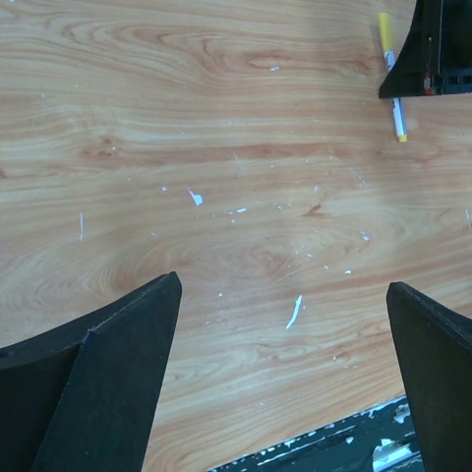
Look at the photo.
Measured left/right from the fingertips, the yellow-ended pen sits 11.0 centimetres to the right.
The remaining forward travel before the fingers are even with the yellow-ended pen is 41.2 centimetres.
